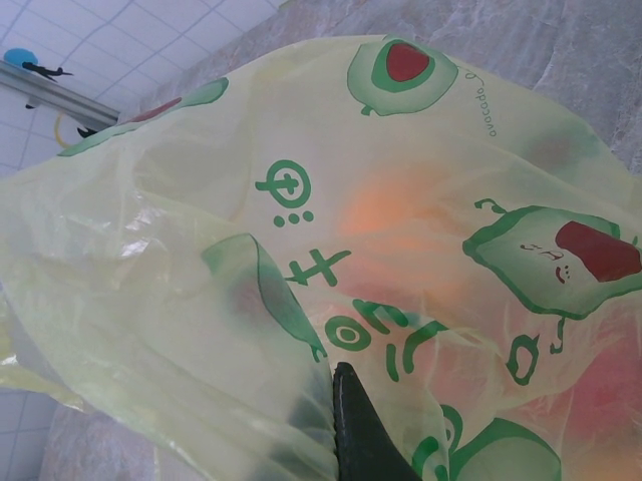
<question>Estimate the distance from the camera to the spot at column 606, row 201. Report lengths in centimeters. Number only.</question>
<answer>20.0</answer>
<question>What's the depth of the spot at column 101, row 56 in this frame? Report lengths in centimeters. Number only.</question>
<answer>61.8</answer>
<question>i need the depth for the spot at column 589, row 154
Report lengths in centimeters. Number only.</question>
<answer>21.2</answer>
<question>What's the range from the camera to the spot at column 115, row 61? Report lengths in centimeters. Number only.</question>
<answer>62.6</answer>
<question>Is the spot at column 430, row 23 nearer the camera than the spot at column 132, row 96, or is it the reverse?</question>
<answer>spot at column 430, row 23</answer>
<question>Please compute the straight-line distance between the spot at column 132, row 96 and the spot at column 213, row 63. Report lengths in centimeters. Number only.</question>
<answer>27.4</answer>
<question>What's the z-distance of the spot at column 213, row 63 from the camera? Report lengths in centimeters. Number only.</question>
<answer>54.3</answer>
